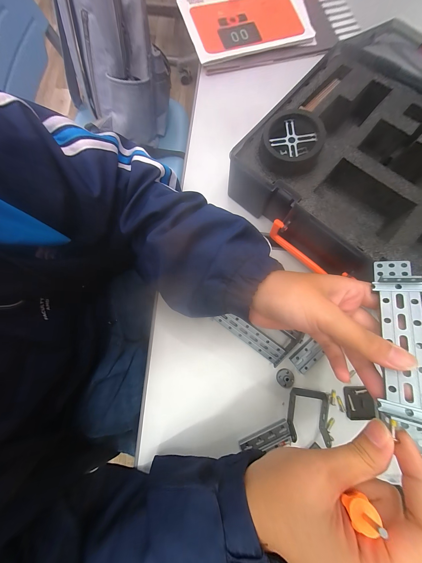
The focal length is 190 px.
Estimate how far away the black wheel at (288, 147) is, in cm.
21.4
